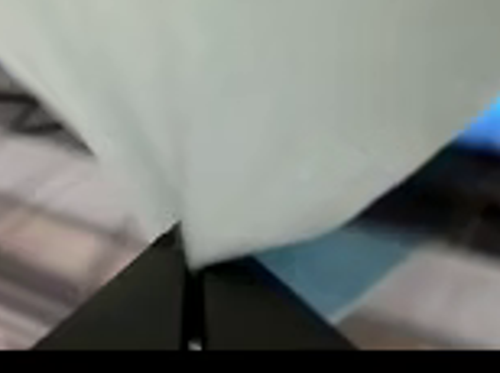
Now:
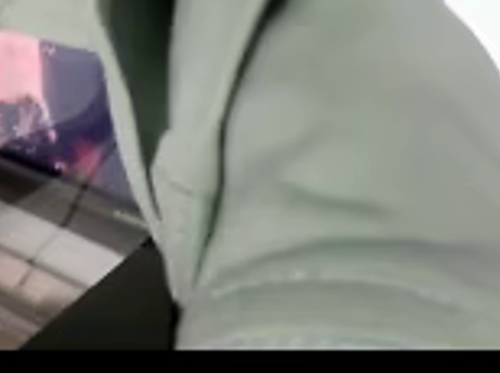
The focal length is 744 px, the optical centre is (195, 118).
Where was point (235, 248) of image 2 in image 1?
moved
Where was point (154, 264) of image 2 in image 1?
on the gripper
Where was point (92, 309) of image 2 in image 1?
on the gripper
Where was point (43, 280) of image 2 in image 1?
out of view
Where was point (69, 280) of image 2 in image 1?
out of view
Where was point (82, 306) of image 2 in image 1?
on the gripper
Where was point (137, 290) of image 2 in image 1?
on the gripper
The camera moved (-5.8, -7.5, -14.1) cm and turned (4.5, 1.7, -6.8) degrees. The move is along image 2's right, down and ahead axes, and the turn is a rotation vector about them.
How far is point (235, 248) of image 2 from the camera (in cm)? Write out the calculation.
Match in image 1: it moved, so can't triangulate
Estimated depth ≈ 16.7 cm
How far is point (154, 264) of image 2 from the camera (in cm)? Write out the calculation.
Match in image 1: it moves with the camera, so can't triangulate
Estimated depth ≈ 16.2 cm
